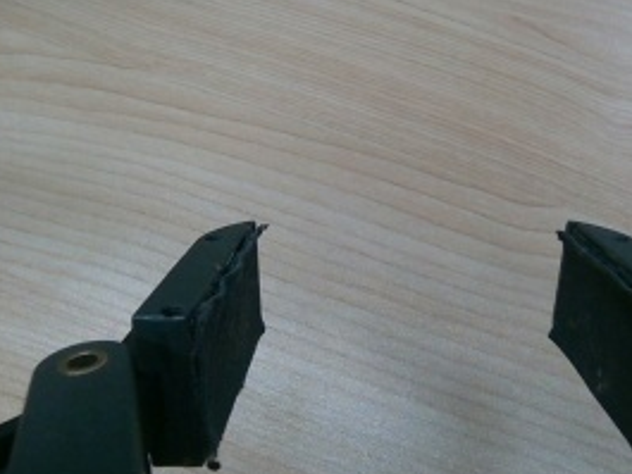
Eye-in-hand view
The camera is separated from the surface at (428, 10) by 0.219 m.
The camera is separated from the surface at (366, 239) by 0.160 m.
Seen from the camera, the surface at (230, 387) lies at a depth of 0.088 m.
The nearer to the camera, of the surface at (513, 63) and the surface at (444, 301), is the surface at (444, 301).
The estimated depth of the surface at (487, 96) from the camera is 0.191 m.
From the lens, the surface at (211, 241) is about 0.096 m away.
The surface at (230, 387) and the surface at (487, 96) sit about 0.152 m from each other.
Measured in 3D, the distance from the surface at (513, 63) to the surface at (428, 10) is 0.046 m.
